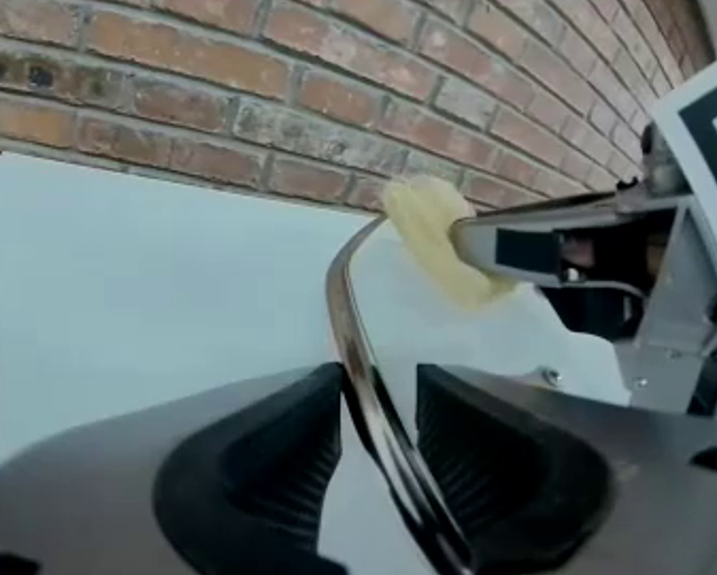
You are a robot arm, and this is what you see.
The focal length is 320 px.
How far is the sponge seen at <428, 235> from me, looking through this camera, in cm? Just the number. 19.0
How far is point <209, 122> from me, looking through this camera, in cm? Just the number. 32.4
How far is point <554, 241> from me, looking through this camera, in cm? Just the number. 12.3
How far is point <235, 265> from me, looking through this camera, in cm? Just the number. 23.1
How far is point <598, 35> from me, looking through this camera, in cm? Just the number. 37.2
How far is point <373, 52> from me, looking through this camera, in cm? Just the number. 31.8
